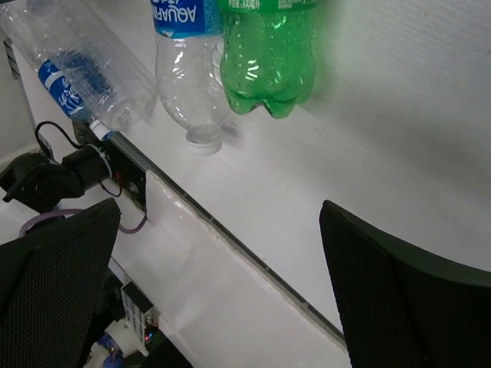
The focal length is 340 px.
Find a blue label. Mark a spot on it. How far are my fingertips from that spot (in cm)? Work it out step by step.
Where the fingertips would meet: at (218, 204), depth ≈ 14.9 cm
Blue label: at (71, 102), depth ≈ 42.0 cm
Forward = object depth - fingertip depth = 42.0 - 14.9 = 27.1 cm
Right of the fingertips ≈ -19.6 cm
Down from the fingertips ≈ -9.6 cm
Straight-line distance = sqrt(forward^2 + right^2 + down^2) = sqrt(27.1^2 + (-19.6)^2 + (-9.6)^2) = 34.8 cm
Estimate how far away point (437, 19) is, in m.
0.172
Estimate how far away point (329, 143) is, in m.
0.254
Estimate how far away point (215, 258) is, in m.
0.467
